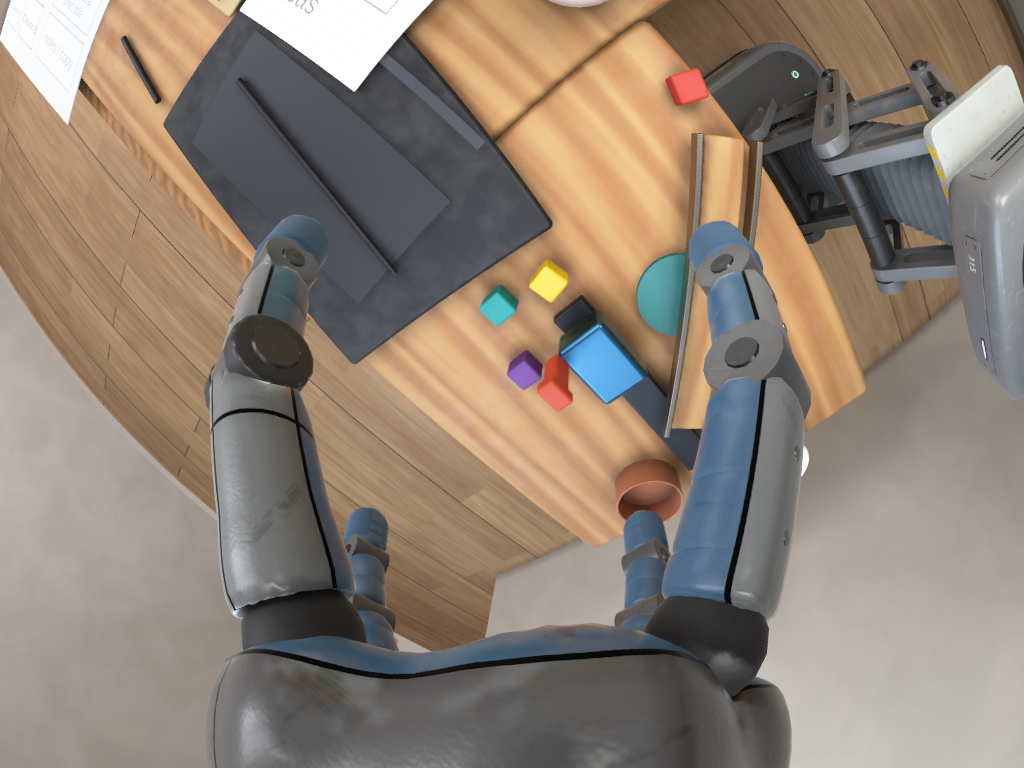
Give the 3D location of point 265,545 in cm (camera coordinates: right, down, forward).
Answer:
(-2.8, 1.8, 4.1)

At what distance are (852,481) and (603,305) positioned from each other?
1195mm

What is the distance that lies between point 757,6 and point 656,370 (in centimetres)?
114.0

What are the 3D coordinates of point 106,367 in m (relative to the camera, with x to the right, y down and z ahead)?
(-2.438, -0.099, 1.808)

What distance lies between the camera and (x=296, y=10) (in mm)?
343

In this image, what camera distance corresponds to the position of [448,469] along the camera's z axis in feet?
5.837

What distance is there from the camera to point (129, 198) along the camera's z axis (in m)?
1.238

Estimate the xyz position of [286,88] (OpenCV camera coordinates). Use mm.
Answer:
(-282, -370, 405)

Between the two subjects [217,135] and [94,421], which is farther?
[94,421]

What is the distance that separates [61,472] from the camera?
5.357 feet

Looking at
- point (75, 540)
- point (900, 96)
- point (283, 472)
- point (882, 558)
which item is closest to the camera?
point (283, 472)

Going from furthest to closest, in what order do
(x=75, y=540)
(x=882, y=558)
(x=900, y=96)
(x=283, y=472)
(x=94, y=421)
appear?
1. (x=94, y=421)
2. (x=75, y=540)
3. (x=882, y=558)
4. (x=900, y=96)
5. (x=283, y=472)

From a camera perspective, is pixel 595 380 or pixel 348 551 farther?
pixel 595 380

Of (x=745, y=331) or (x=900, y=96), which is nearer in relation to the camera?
(x=745, y=331)

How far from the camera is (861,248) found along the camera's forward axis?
41.48 inches

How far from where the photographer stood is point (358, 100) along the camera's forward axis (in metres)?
0.416

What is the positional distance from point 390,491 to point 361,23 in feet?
6.048

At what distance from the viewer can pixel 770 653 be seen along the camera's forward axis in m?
0.923

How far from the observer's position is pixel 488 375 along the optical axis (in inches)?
24.40

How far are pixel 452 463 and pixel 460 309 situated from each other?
127.4cm

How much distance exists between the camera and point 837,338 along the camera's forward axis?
0.509 m

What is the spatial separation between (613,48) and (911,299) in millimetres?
1533

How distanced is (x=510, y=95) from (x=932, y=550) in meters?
1.410
